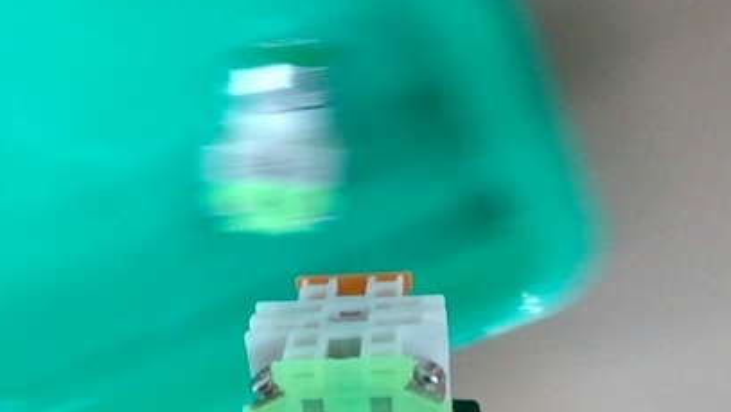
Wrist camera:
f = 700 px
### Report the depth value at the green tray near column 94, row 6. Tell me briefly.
It's 23.9 centimeters away.

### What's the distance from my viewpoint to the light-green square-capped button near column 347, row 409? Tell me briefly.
Its depth is about 11.2 centimeters.

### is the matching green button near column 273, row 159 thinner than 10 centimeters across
Yes

